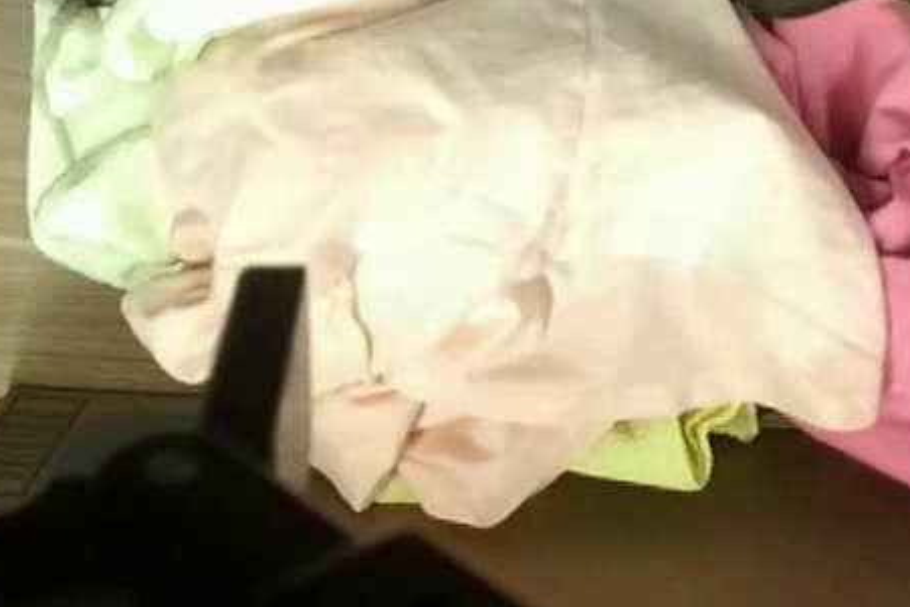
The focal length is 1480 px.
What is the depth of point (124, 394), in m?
0.723
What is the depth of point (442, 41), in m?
0.524
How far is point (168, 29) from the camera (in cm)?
54.9
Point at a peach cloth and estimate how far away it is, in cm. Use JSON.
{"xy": [509, 142], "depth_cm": 52.0}
